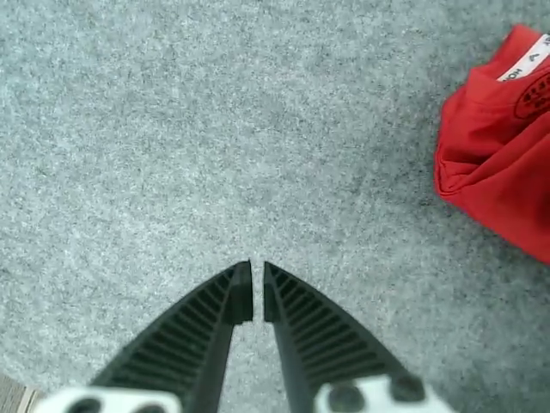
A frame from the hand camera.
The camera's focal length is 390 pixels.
estimated depth of the red shirt at (499,163):
21.2 centimetres
farther object (the spot at pixel (503,127) | the spot at pixel (109,260)):
The spot at pixel (109,260)
the spot at pixel (234,388) z distance from camera:
27.6 centimetres
depth to the spot at pixel (506,308):
25.0 centimetres
